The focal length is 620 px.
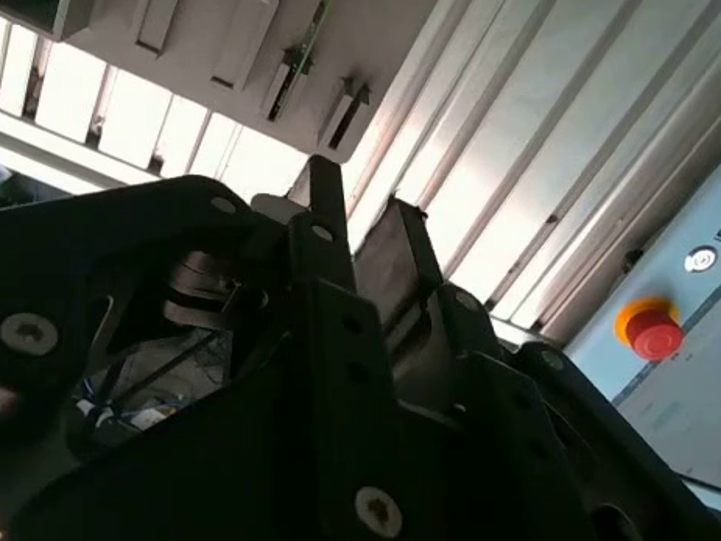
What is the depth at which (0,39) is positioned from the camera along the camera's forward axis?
324 millimetres

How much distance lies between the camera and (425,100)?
0.351 meters

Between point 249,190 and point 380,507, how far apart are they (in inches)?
12.98

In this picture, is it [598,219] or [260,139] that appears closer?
[260,139]

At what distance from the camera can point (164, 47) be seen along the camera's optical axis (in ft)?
1.050

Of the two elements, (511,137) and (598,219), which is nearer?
(511,137)

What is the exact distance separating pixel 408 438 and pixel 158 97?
31.8cm

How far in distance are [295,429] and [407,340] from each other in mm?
53

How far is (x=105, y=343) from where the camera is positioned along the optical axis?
3.72 inches

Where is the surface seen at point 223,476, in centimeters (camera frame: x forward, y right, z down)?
(7.0, -1.5, 2.3)

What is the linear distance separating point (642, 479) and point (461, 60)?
278mm

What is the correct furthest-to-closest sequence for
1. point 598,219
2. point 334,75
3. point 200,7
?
point 598,219
point 334,75
point 200,7

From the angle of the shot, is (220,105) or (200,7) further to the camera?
(220,105)

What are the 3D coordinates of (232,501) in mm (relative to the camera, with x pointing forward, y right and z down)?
(67, -14, 25)

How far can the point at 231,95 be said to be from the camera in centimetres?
33.6

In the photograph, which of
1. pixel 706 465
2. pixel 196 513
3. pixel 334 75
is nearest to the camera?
pixel 196 513

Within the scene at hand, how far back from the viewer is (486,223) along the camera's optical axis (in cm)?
39.7

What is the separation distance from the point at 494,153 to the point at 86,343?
12.86 inches

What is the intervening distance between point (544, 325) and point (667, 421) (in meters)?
0.107

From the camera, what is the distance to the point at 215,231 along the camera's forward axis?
4.14 inches

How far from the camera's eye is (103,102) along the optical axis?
349 millimetres

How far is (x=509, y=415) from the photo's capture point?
92 mm

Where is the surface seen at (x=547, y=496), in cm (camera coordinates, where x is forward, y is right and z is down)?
(8.0, 2.3, 2.8)
